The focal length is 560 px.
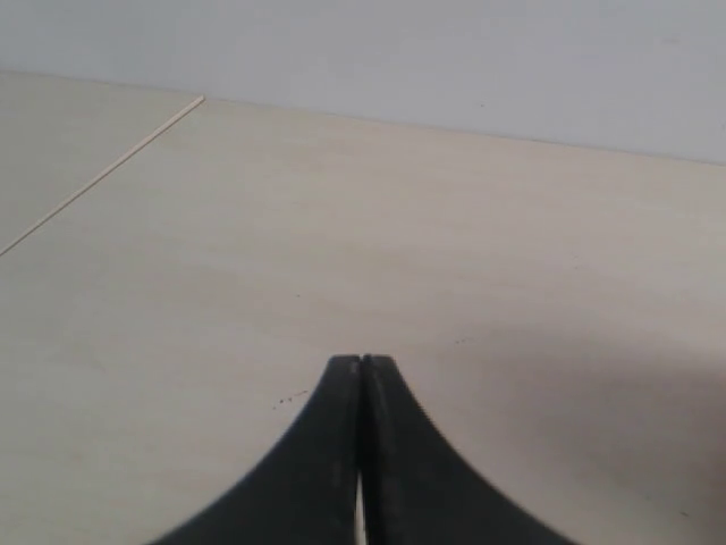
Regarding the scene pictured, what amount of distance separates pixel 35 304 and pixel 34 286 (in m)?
0.02

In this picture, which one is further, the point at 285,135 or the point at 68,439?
the point at 285,135

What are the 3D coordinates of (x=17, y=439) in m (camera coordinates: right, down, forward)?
(-0.187, 0.105, 0.308)

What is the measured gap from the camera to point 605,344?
0.38 metres

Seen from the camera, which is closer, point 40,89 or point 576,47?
point 576,47

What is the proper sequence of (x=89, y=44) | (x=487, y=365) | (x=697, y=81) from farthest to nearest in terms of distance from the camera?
(x=89, y=44), (x=697, y=81), (x=487, y=365)

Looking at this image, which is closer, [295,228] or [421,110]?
[295,228]

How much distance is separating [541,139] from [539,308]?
31.5cm

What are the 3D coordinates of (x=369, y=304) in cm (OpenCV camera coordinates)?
(0.6, 4.2, 40.9)

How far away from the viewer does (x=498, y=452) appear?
1.024ft

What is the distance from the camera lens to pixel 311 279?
42.9 centimetres

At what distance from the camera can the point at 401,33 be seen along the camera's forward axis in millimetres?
629

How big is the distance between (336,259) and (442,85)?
0.30 meters

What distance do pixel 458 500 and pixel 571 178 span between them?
1.850 ft

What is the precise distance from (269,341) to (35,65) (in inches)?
24.21

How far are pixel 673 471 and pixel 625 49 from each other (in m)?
0.45

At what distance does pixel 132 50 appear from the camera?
0.71 m

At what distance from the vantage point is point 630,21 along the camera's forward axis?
57.6 centimetres

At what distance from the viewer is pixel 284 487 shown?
6.9 cm

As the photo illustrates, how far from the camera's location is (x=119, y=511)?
0.911 ft

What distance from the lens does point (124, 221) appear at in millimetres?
484

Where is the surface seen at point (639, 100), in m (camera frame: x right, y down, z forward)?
(0.305, -0.160, 0.616)

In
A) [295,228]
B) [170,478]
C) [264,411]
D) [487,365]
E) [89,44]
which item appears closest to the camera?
[170,478]
